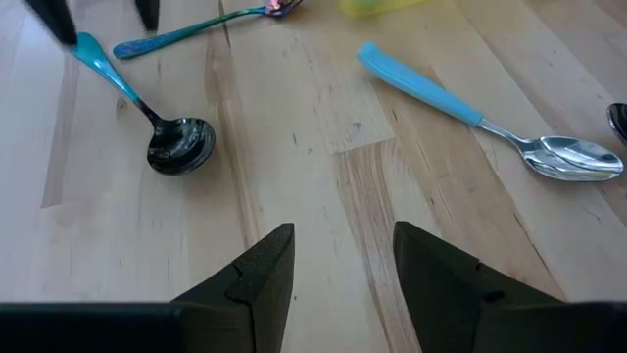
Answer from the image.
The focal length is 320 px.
Input: Does the blue handle at pixel x=88, y=52 fall inside the right half of the frame?
Output: No.
Input: If one arm comes in from the left edge of the photo and another from the right, which arm is nearer to the teal-handled spoon at pixel x=129, y=49, left or right?
Output: Left.
Input: In standard pixel coordinates, does the light-blue stick-like handle at pixel x=379, y=63 have a larger x-coordinate than the blue-handled spoon at pixel x=183, y=136?
Output: Yes.
Input: To bring the light-blue stick-like handle at pixel x=379, y=63 into the middle of the view after focusing on the teal-handled spoon at pixel x=129, y=49, should I tell the operator to pan right or left?
Output: Right.
Input: To tow the light-blue-handled spoon at pixel x=566, y=158 further from the centre of the photo, which side of it should the rope be tied to, right or left?
Output: Right.
Input: From the middle of the image, which direction, right or left, should a sideways sweep go so that it meets the light-blue-handled spoon at pixel x=566, y=158 on its way to the border?
Output: Right.
